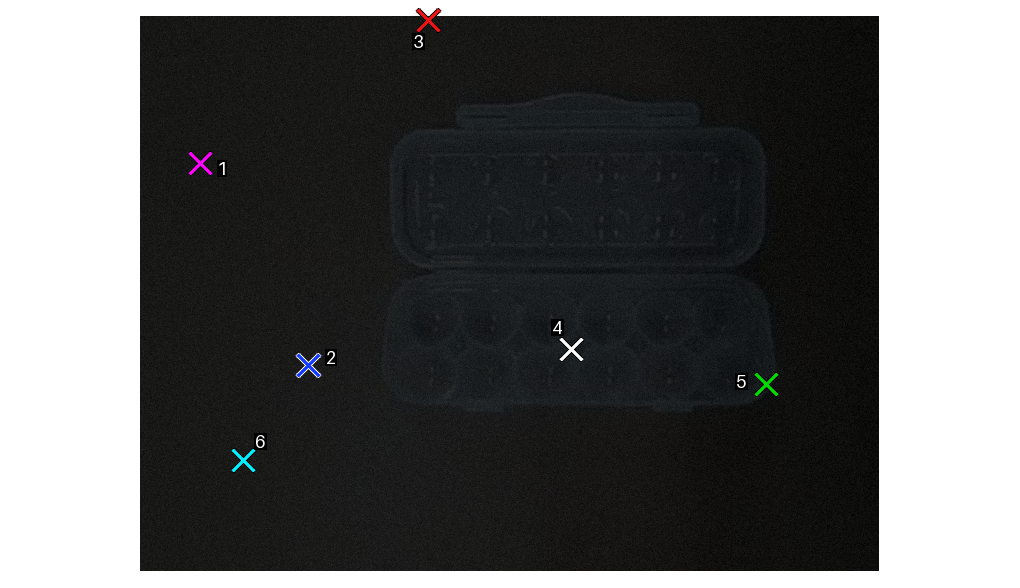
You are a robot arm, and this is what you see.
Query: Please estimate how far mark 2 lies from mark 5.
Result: 38.4 cm
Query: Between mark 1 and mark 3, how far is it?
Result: 22.5 cm
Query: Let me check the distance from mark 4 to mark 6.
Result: 30.9 cm
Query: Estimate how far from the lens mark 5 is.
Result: 55.7 cm
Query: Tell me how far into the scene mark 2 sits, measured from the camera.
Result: 62.9 cm
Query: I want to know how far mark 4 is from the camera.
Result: 58.3 cm
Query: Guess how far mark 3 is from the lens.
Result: 60.9 cm
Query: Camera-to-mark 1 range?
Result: 62.7 cm
